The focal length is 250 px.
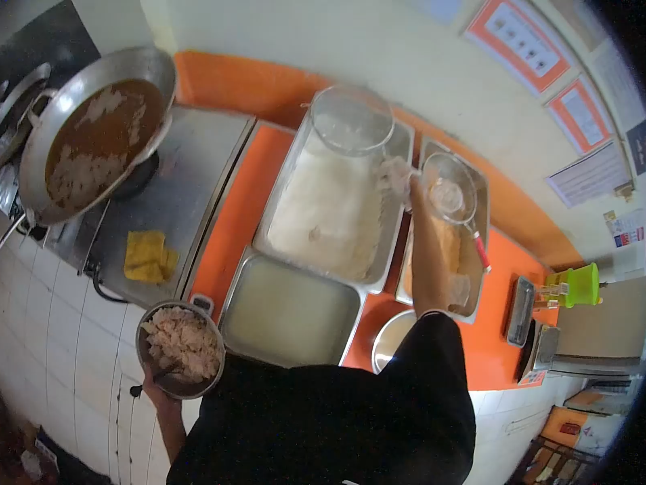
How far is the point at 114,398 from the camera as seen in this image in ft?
3.29

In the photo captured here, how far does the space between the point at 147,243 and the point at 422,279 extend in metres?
0.70

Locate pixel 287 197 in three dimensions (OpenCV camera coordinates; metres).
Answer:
(-0.099, -0.129, 0.696)

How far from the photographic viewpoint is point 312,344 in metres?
0.63

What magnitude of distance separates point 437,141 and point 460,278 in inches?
17.87

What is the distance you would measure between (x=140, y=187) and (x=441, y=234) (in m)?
1.02

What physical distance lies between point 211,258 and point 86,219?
1.472ft

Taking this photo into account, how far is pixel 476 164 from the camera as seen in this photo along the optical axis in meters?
0.74

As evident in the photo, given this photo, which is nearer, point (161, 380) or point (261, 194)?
point (161, 380)

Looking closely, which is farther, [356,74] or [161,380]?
[356,74]

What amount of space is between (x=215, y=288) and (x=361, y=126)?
0.62m

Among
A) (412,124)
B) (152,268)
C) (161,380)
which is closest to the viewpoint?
(161,380)

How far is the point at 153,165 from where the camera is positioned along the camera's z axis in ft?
2.03

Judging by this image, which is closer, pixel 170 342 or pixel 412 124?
pixel 170 342

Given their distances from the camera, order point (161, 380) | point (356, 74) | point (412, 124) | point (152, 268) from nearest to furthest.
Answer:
1. point (161, 380)
2. point (152, 268)
3. point (356, 74)
4. point (412, 124)

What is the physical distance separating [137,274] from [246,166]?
1.493ft

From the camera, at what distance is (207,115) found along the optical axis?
0.71 metres

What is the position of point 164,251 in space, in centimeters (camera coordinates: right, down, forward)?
(-44.4, 2.7, 59.5)

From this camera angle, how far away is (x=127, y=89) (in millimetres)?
433

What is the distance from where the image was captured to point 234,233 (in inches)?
25.72

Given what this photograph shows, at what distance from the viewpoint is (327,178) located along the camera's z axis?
0.73 metres

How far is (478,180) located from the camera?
0.75 meters

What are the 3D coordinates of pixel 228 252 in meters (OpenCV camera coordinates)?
(-0.253, 0.029, 0.638)
